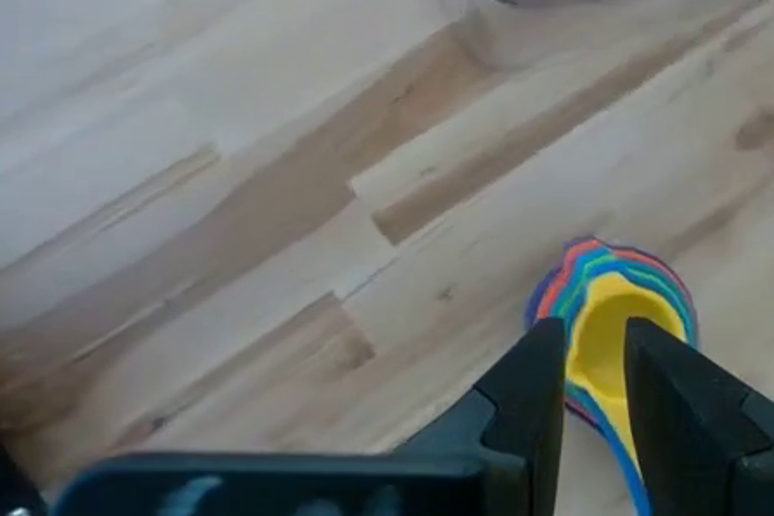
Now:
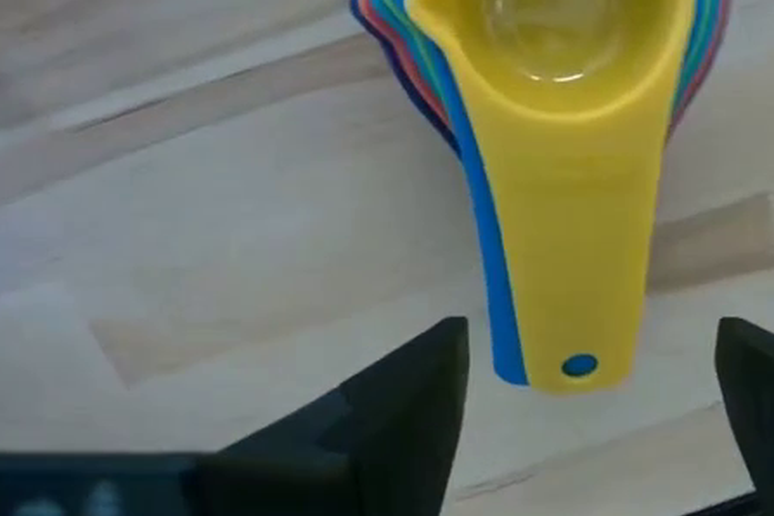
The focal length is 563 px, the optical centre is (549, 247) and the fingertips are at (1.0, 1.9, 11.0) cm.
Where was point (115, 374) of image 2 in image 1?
out of view
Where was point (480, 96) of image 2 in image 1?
[605, 403]
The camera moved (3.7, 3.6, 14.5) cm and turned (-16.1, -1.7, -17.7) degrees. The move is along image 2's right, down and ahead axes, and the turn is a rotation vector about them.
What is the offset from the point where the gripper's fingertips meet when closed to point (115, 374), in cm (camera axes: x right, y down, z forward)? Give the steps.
Match in image 1: out of view, so can't triangulate
Estimated depth: about 20.3 cm
Right of the camera: about -15.9 cm
Down from the camera: about 4.7 cm
Offset = (right, down, depth) - fingertips = (-15.9, 4.7, 20.3) - (1.0, 1.9, 11.0) = (-16.9, 2.8, 9.3) cm
Between the fingers? no
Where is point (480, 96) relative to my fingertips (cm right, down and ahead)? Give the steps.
Match in image 1: (605, 403)
Lens distortion: small
Corrected for the turn = (605, 403) rotated by (16.1, 1.7, 17.7) degrees = (595, 255)
Disparity in y = 255 - 96 = 159 px
Pixels from centre = 255 - 247 = 8 px
Depth = (focal length * move down - pixels from centre * move ahead) / disparity = (563 * 3.6 - 8 * 14.5) / 159 = (2026.8 - 116) / 159 = 1910.8 / 159 = 12.0 cm
Right of the camera = (x - centre x) * depth / focal length = (480 - 549) * 12.0 / 563 = -1.5 cm
Down from the camera = (y - centre y) * depth / focal length = (96 - 247) * 12.0 / 563 = -3.2 cm
Offset = (right, down, depth) - fingertips = (-1.5, -3.2, 12.0) - (1.0, 1.9, 11.0) = (-2.5, -5.1, 1.0) cm
Between the fingers? no
